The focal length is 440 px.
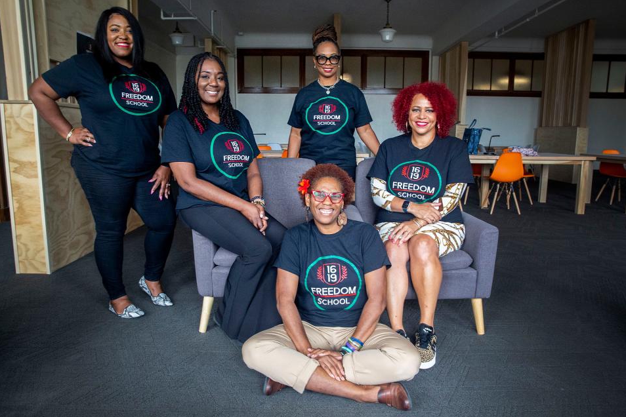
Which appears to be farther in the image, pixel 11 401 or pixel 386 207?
pixel 386 207

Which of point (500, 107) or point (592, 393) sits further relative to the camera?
point (500, 107)

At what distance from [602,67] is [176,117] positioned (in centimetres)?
1233

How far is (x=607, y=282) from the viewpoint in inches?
131

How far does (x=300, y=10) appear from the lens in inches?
336

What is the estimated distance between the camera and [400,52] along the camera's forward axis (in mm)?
10670

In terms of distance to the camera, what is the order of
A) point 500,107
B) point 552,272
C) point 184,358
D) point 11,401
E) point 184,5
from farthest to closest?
point 500,107
point 184,5
point 552,272
point 184,358
point 11,401

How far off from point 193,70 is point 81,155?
2.59ft

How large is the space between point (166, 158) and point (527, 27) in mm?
9805

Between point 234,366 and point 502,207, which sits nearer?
point 234,366

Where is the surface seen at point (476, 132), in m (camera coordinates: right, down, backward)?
(2.36, -1.10, -6.39)

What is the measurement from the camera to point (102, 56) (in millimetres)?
2341

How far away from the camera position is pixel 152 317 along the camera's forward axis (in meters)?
2.70

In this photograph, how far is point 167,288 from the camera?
3.20 meters

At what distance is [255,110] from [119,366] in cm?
917

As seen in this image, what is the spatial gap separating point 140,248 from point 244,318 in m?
2.39

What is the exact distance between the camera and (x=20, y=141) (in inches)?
131

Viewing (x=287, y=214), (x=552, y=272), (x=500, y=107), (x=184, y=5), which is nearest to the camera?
(x=287, y=214)

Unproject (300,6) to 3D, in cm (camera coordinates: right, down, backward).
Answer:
(-23, -379, -833)

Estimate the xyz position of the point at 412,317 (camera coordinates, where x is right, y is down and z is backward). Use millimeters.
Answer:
(612, 668, -2724)

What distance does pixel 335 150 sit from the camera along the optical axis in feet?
9.40

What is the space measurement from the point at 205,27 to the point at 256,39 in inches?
134

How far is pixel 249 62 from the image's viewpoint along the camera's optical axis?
34.6ft
